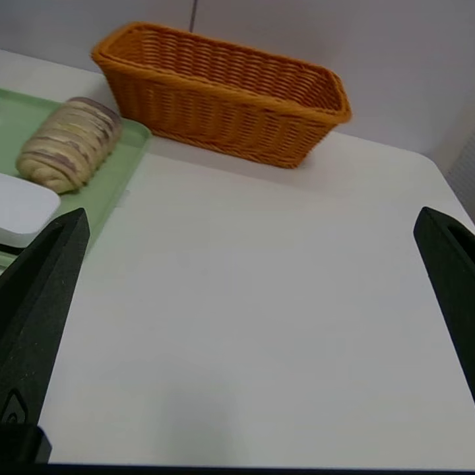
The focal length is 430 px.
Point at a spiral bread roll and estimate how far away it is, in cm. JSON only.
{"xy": [67, 149], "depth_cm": 37.5}
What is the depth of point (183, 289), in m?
0.33
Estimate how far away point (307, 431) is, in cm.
25.5
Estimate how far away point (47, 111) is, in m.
0.50
